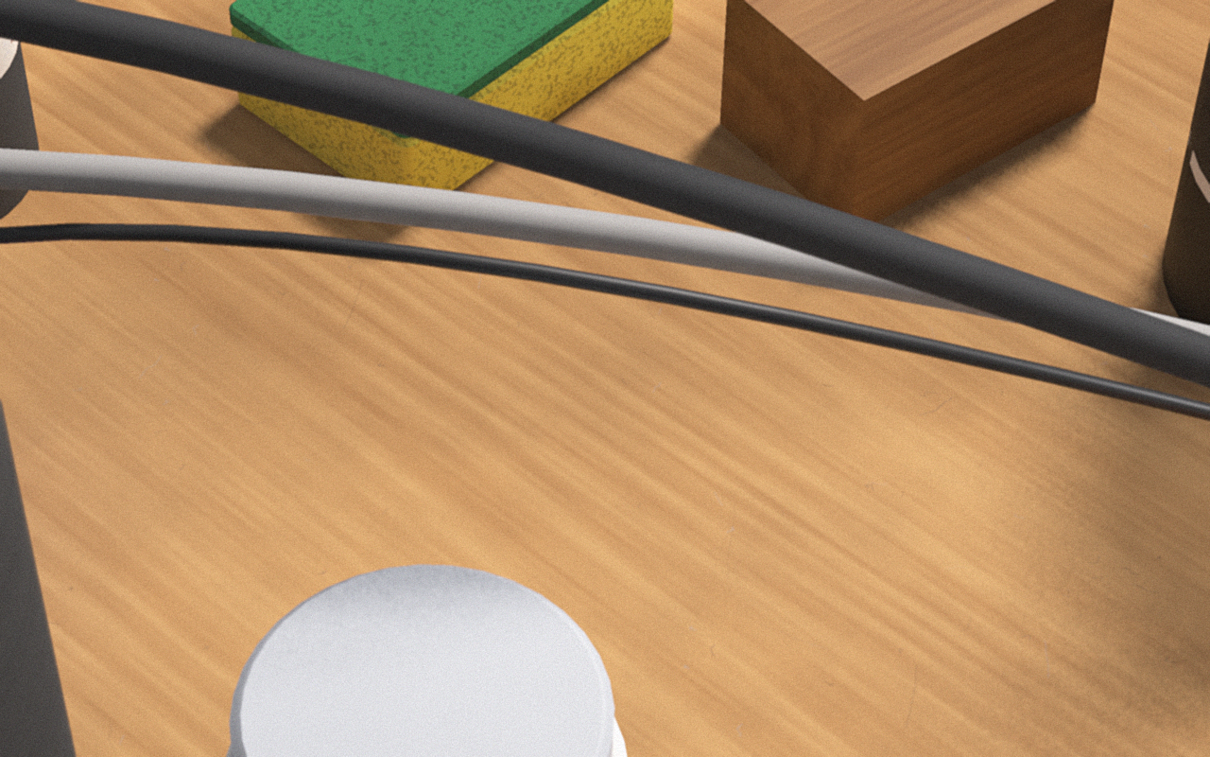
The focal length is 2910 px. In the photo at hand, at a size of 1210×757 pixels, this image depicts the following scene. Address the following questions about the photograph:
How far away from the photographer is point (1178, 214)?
0.691 metres

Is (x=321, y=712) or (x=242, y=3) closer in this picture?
(x=321, y=712)

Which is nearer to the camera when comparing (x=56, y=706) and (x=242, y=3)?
(x=56, y=706)

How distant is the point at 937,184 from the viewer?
0.727 meters

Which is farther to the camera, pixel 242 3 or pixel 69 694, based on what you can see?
pixel 242 3

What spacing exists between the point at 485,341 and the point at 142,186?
0.608ft

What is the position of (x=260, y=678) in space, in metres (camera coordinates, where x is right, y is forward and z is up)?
(-0.057, 0.478, -0.049)

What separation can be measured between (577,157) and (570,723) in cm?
9.2

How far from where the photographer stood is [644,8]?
0.747 metres

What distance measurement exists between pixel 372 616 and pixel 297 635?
0.013 m

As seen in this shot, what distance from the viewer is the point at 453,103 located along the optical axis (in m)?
0.467

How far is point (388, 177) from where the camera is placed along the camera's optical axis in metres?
0.711

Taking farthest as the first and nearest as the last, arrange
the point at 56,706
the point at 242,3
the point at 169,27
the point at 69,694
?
the point at 242,3 > the point at 69,694 > the point at 169,27 > the point at 56,706

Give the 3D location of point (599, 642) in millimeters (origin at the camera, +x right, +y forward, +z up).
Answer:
(-1, 632, -57)

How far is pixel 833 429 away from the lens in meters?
0.674

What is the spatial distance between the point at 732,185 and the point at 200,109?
30.2 centimetres

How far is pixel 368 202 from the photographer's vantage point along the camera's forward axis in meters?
0.517

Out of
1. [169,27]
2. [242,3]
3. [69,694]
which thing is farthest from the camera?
[242,3]

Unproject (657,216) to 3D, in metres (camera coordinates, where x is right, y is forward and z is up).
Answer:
(0.013, 0.721, 0.040)

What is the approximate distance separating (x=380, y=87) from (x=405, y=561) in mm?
201

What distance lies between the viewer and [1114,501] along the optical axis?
661 mm

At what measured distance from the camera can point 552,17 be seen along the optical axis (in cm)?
72.0

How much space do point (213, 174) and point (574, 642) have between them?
0.108m
